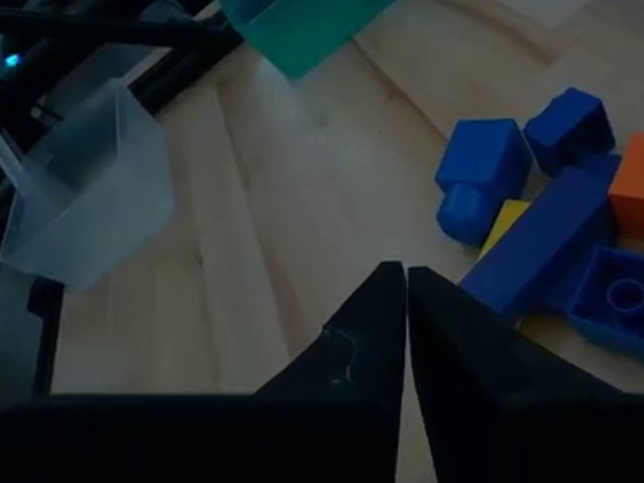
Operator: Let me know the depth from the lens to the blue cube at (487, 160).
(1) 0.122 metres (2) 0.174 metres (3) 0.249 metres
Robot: 3
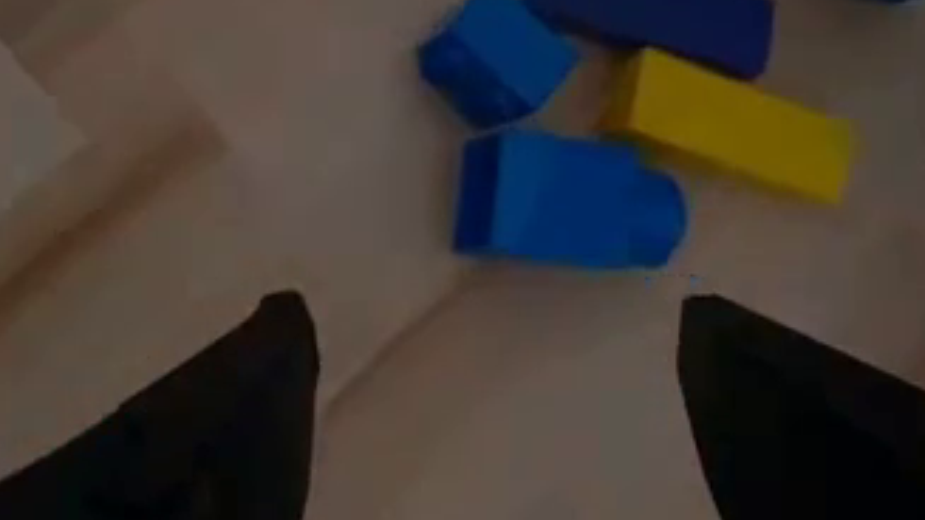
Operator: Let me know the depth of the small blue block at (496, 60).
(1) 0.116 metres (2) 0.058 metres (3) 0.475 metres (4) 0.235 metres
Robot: 4
